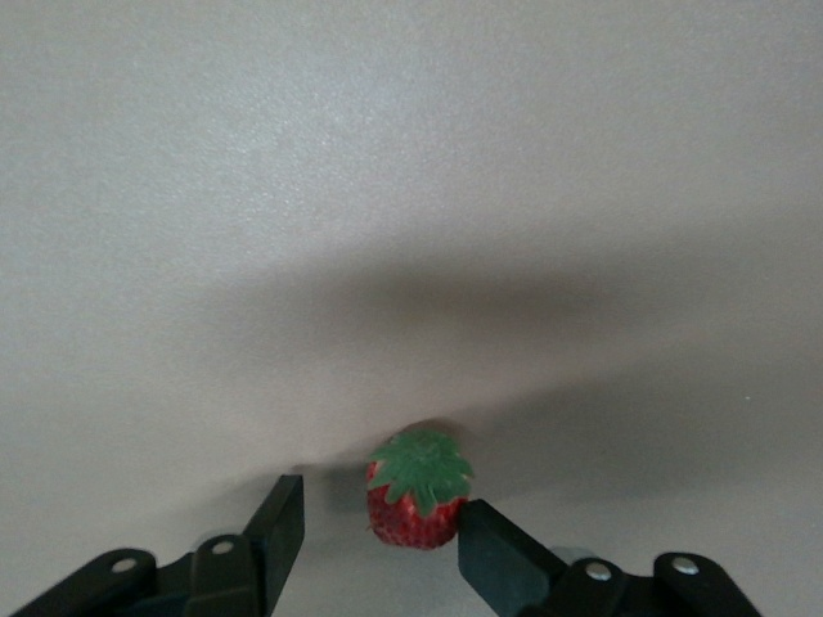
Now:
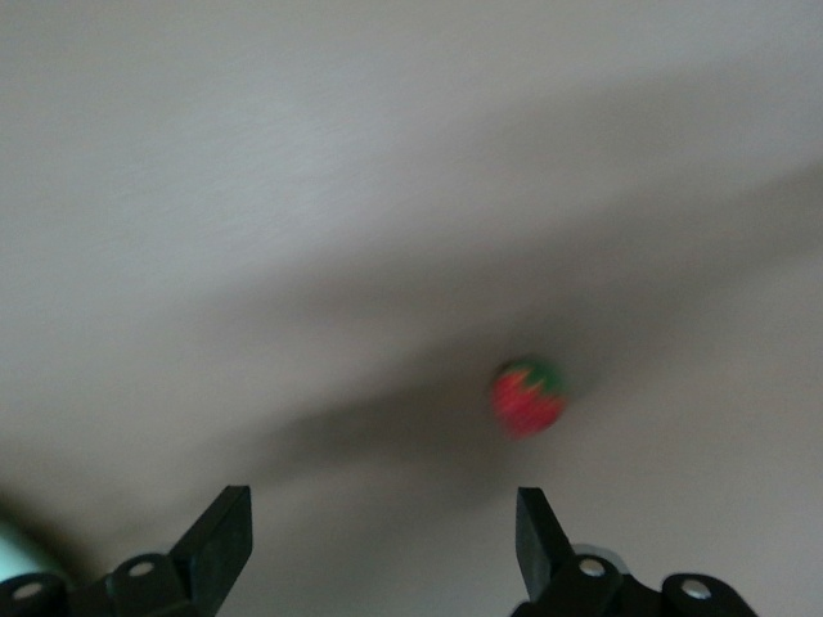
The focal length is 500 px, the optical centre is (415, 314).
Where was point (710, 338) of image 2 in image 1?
[684, 210]
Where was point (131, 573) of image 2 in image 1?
on the gripper
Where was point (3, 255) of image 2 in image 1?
out of view
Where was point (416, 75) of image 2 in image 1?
out of view
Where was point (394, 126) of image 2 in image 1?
out of view
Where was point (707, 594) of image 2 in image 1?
on the gripper
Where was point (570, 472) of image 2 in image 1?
[431, 416]
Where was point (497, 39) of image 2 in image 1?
out of view
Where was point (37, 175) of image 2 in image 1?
out of view
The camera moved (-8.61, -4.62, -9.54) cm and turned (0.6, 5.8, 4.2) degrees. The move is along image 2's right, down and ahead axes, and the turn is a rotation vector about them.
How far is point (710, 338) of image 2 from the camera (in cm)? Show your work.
In image 1: (684, 210)
Lens distortion: small
Corrected for the turn = (684, 210) rotated by (-0.6, -5.8, -4.2) degrees = (614, 203)
Disparity in y = 203 − 338 = -135 px
Pixels from centre = 203 − 314 = -111 px
Depth = (focal length × move down − pixels from centre × move ahead) ÷ disparity = (500 × (-4.62) − (-111) × (-9.54)) ÷ (-135) = (-2310 − 1058.94) ÷ (-135) = -3368.94 ÷ (-135) = 25.0 cm
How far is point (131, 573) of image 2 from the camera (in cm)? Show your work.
In image 1: it moves with the camera, so can't triangulate
Estimated depth ≈ 10.4 cm
